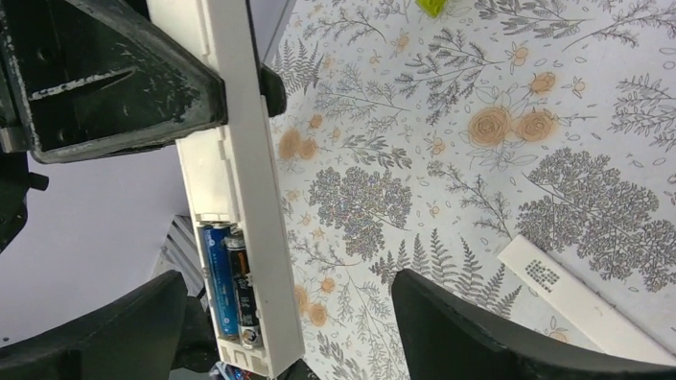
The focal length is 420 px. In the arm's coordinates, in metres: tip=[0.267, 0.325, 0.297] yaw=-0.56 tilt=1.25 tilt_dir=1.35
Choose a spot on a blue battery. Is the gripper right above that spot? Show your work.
Blue battery: at (214, 231)
Spot straight below the gripper: (288, 277)
Offset right in the picture ≈ -0.014 m
Offset up in the picture ≈ 0.016 m
Picture right, in the arm's axes = (cos(yaw), sin(yaw)) = (cos(-0.56), sin(-0.56)) = (0.847, -0.531)
Picture up, in the arm's axes = (-sin(yaw), cos(yaw)) = (0.531, 0.847)
Move = offset right · picture right + offset up · picture up = -0.014 · (0.847, -0.531) + 0.016 · (0.531, 0.847) = (-0.003, 0.021) m
Target = tip + move = (0.267, 0.325) + (-0.003, 0.021) = (0.264, 0.346) m
Length of the move = √((-0.003)² + 0.021²) = 0.021 m
Lined up (within 0.02 m)? 0.021 ≥ 0.02, so no
